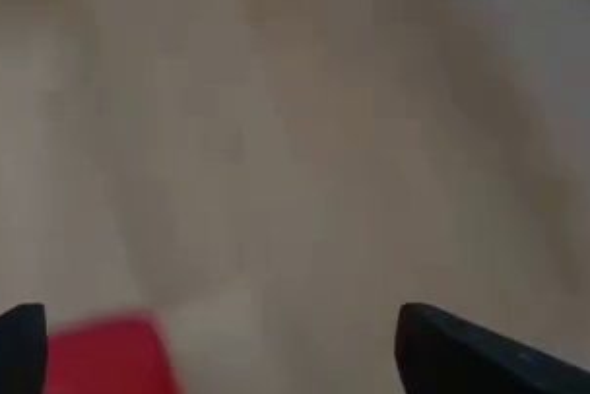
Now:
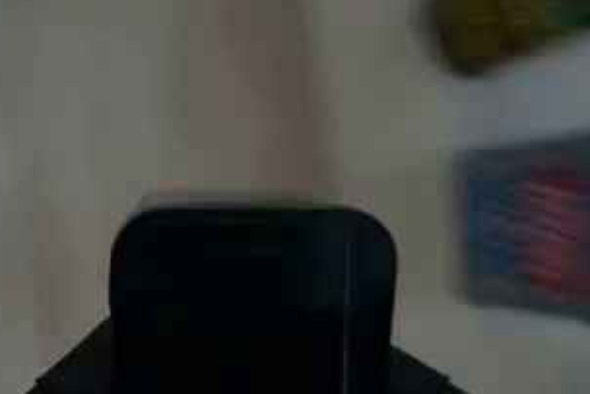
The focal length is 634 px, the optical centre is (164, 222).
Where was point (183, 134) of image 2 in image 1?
out of view
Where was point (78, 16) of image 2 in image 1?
out of view
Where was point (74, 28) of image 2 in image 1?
out of view
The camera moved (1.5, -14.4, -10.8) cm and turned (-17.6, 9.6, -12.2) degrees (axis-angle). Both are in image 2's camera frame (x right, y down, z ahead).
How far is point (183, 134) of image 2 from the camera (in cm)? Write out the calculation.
In image 1: out of view, so can't triangulate
Estimated depth ~ 37.9 cm
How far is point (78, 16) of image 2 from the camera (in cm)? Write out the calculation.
In image 1: out of view, so can't triangulate
Estimated depth ~ 36.4 cm
